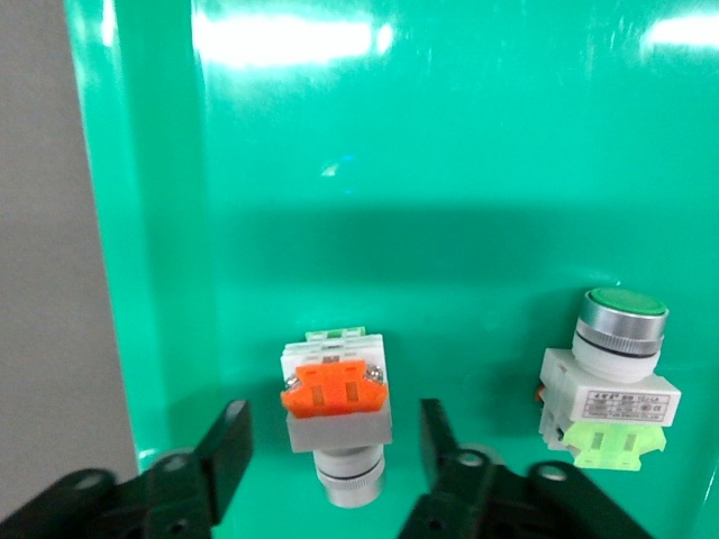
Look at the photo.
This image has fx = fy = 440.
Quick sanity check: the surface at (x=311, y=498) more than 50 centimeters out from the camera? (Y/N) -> N
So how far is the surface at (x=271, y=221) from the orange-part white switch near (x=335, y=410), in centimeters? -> 7.2
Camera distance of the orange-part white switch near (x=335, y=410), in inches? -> 5.9
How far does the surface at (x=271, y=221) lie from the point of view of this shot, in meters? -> 0.161
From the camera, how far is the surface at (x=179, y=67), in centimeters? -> 13.9
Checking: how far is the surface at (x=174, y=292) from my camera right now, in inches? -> 5.9
